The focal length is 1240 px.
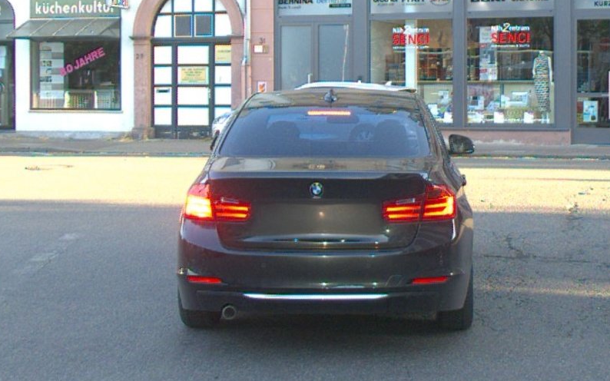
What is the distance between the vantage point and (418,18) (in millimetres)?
29041

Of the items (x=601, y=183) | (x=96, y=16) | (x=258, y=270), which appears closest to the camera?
(x=258, y=270)

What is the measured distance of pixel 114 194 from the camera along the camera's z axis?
16480mm

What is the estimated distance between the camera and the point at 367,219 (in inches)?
266

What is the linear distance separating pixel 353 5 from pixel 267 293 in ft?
75.6

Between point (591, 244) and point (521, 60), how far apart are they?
20480 millimetres

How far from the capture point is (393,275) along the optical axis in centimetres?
672

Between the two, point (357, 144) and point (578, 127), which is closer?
point (357, 144)

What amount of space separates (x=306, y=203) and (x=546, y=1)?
21.8 m

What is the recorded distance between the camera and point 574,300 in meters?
8.50

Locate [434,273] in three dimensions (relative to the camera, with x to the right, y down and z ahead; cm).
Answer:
(70, 43, 672)

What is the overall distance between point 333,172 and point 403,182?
0.39 meters

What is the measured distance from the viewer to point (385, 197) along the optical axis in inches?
268

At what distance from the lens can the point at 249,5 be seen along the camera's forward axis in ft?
99.2

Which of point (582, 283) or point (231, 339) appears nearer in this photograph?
point (231, 339)

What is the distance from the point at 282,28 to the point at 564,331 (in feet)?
76.2

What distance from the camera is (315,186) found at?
6.78 metres

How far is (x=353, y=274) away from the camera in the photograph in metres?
6.80

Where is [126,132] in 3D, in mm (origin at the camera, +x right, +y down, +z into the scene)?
(-4494, -1417, 31844)

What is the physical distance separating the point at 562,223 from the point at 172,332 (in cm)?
577

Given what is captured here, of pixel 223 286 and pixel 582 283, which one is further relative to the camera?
pixel 582 283

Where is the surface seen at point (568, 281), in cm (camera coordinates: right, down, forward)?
(196, 65, 919)

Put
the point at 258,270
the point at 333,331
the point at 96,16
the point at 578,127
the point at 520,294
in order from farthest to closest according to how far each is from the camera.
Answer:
the point at 96,16
the point at 578,127
the point at 520,294
the point at 333,331
the point at 258,270
